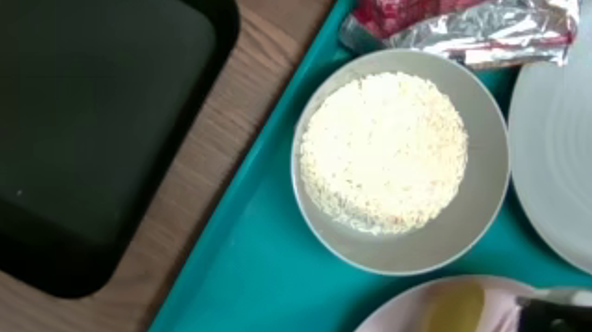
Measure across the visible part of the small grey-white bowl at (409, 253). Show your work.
True span ≈ 12.5 cm
Opposite edges: (400, 51), (400, 275)
Span in pixels = 275 - 51 = 224 px
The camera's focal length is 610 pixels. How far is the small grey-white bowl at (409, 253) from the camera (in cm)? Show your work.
Depth = focal length × true span / span in pixels = 610 × 12.5 / 224 = 34.0 cm
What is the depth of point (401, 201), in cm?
35.9
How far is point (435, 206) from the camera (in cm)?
35.8
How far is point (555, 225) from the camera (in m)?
0.377
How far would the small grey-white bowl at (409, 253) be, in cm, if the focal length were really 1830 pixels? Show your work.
Depth = focal length × true span / span in pixels = 1830 × 12.5 / 224 = 102.1 cm
